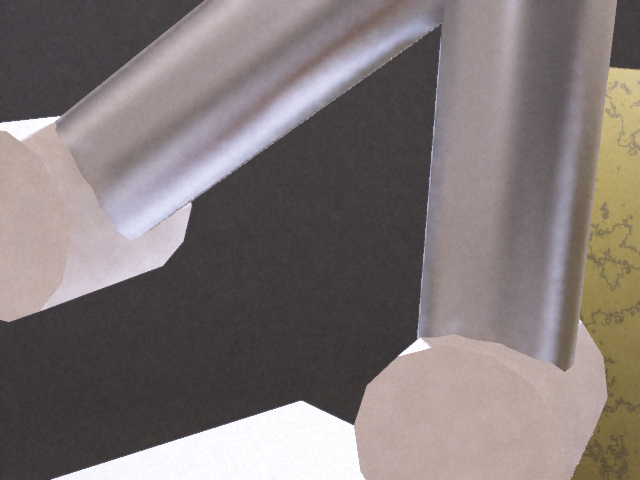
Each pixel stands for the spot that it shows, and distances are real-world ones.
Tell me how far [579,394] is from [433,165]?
0.425ft

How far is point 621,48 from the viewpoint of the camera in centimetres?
347.9

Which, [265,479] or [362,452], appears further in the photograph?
[265,479]

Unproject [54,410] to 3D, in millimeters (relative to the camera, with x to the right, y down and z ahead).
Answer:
(-818, 525, 2985)

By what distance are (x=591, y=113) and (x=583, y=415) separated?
0.14 metres

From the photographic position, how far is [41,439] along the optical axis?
2835 millimetres

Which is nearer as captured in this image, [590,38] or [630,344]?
[590,38]

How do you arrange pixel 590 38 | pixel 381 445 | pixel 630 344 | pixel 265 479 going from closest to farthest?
pixel 590 38
pixel 381 445
pixel 265 479
pixel 630 344

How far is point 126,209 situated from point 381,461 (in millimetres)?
182

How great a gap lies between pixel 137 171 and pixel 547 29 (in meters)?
0.21

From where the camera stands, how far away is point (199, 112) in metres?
0.47

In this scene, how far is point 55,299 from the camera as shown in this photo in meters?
0.50

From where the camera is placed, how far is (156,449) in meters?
0.78

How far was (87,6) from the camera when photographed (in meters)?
2.74

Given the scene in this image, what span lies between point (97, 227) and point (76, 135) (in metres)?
0.05

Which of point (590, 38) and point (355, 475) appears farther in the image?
point (355, 475)

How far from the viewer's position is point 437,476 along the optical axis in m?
0.45

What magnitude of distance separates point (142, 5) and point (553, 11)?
99.74 inches

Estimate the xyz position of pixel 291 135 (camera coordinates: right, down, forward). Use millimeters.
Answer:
(-90, -331, 3071)

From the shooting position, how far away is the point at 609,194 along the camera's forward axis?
0.96 meters

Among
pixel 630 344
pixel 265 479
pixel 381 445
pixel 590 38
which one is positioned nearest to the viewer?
pixel 590 38

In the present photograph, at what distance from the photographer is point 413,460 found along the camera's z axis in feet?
1.49

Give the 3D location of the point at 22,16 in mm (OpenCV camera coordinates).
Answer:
(-824, -619, 2682)
